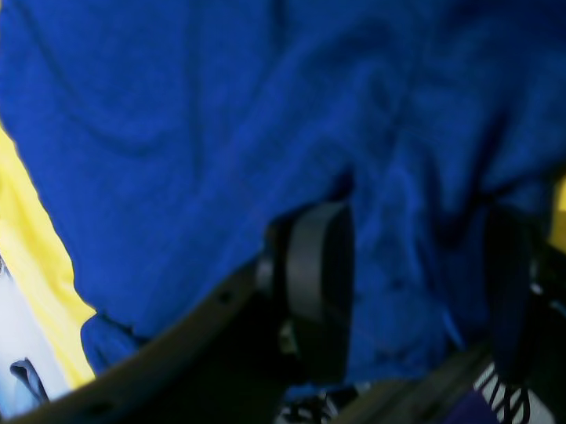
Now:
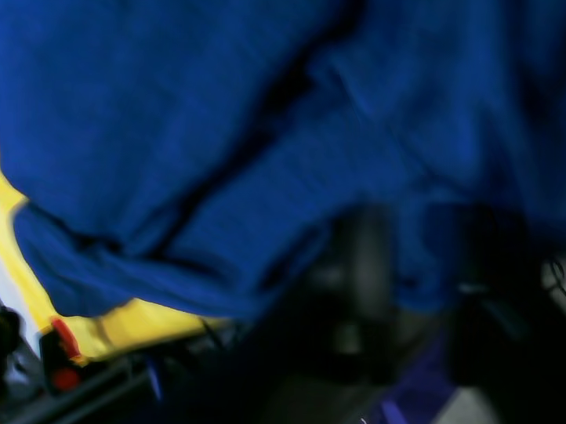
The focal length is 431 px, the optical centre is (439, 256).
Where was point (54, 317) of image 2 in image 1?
hidden
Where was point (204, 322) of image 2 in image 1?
hidden
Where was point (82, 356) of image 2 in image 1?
out of view
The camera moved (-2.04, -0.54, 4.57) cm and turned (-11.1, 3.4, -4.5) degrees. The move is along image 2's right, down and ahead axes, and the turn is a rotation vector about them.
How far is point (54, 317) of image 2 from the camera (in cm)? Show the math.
In image 1: hidden, so can't triangulate
Depth ≈ 47.2 cm
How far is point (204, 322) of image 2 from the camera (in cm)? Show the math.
In image 1: hidden, so can't triangulate
Depth ≈ 28.1 cm
